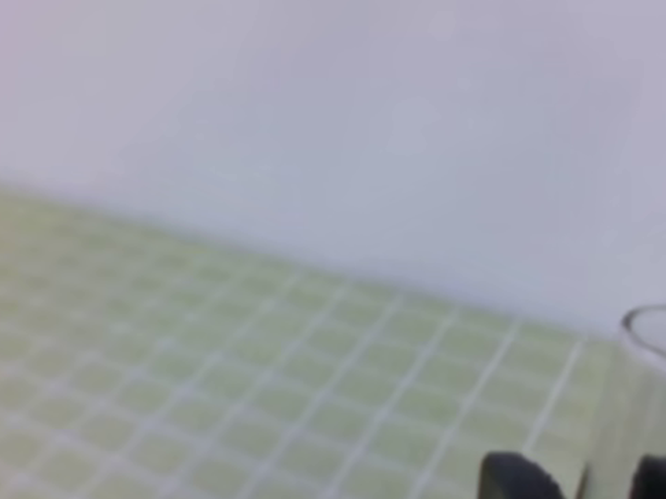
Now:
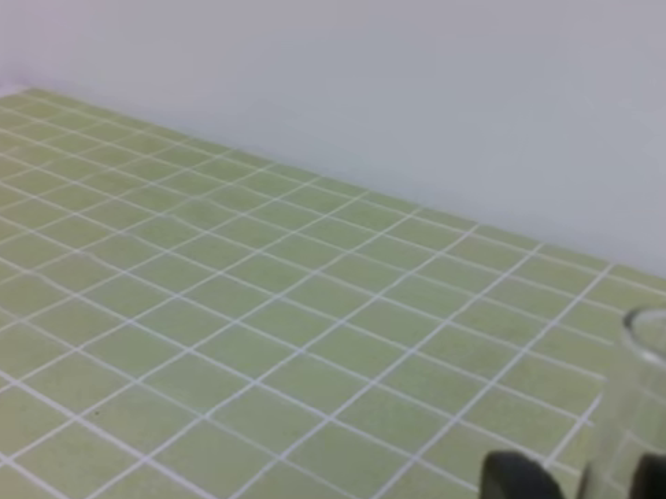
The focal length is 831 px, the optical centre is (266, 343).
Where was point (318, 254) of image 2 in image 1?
[224, 329]
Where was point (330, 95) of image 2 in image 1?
[216, 176]
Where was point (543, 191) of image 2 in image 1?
[402, 242]
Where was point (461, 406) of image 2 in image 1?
[341, 465]
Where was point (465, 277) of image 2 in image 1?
[345, 333]
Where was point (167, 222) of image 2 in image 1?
[95, 317]
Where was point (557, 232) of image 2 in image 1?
[419, 273]
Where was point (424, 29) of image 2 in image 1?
[280, 122]
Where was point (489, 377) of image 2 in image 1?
[363, 433]
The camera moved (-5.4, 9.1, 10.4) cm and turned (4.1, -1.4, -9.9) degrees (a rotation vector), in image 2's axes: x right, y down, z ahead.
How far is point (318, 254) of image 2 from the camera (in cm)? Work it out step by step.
Same point in image 1: (224, 329)
Lens distortion: small
With the camera's turn undone = (224, 329) rotated by (-4.1, 1.4, 9.9) degrees = (242, 383)
Parallax in y = 383 - 254 = 129 px
Pixels from centre = 383 - 343 = 40 px
Depth = (focal length · move down - pixels from centre · move ahead) / parallax = (831 · 9.1 - 40 · 10.4) / 129 = (7562.1 - 416) / 129 = 7146.1 / 129 = 55.4 cm
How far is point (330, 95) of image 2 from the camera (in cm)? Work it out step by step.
Same point in image 1: (216, 176)
Lens distortion: small
With the camera's turn undone = (216, 176) rotated by (-4.1, 1.4, 9.9) degrees = (261, 233)
Parallax in y = 233 - 95 = 138 px
Pixels from centre = 233 - 343 = -110 px
Depth = (focal length · move down - pixels from centre · move ahead) / parallax = (831 · 9.1 - (-110) · 10.4) / 138 = (7562.1 - (-1144)) / 138 = 8706.1 / 138 = 63.1 cm
